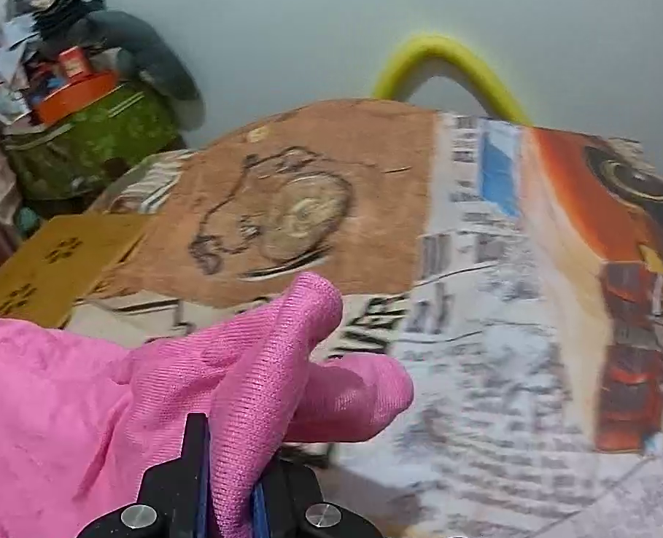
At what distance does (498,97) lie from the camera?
119.6 cm

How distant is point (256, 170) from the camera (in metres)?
0.62

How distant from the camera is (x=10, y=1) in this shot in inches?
51.97

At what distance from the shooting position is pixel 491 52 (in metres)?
1.14

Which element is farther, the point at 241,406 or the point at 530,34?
the point at 530,34

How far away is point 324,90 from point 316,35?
0.626 ft

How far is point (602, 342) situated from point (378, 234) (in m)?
0.26

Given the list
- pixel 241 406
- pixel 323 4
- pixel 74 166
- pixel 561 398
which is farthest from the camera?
pixel 74 166

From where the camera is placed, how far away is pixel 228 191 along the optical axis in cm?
63.1

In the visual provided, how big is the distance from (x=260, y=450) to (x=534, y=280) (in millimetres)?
293

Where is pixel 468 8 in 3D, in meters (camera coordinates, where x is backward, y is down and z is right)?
(-1.078, -0.727, 0.427)

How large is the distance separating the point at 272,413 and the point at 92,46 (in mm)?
1598

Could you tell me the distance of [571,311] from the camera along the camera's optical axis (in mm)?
290

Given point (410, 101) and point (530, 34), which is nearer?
point (530, 34)

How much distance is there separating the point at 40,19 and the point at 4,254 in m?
0.92

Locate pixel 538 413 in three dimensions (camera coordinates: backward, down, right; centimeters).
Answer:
(-24.5, 8.1, 13.1)

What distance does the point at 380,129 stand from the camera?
64.0cm

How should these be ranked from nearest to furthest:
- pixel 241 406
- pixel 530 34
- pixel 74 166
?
pixel 241 406, pixel 530 34, pixel 74 166

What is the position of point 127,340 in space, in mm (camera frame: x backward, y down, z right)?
(-466, 79, -229)

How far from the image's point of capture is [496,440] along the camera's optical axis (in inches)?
9.39

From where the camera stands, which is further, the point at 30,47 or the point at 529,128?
the point at 30,47

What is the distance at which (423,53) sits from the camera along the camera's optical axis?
1.19 metres
